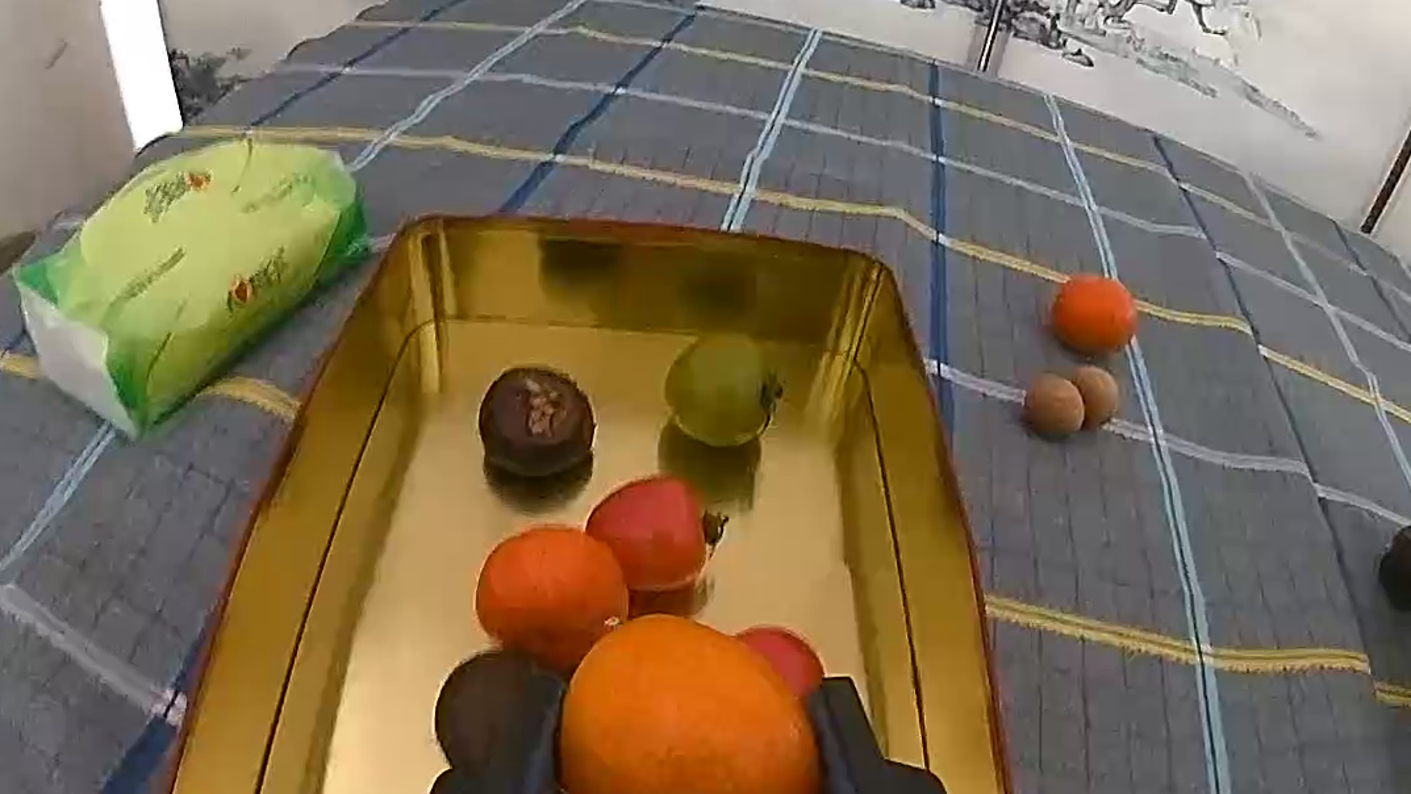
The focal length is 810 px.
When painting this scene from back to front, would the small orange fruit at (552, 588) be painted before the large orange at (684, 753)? Yes
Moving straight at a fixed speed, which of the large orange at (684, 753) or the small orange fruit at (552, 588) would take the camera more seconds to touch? The small orange fruit
